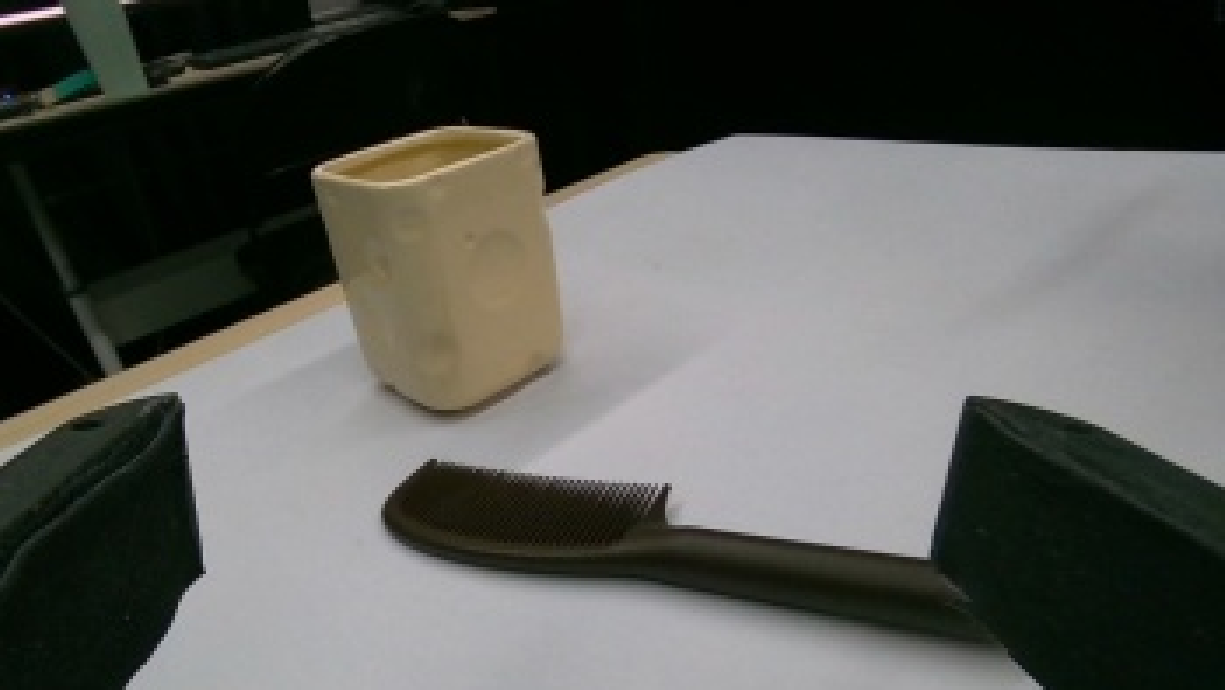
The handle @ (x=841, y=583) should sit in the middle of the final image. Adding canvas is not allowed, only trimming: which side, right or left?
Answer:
left
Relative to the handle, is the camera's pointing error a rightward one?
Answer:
no
